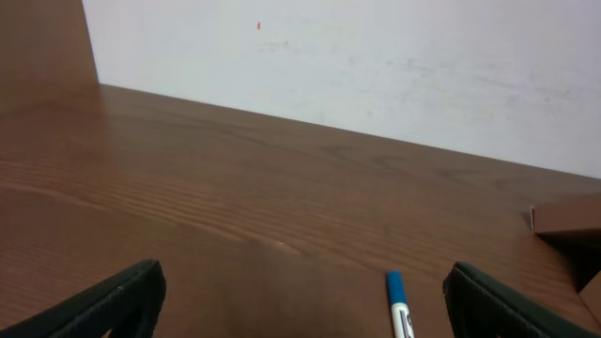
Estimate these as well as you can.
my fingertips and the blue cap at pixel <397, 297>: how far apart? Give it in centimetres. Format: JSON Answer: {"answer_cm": 21.7}
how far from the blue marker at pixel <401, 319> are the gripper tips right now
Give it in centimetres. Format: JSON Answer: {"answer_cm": 20.5}
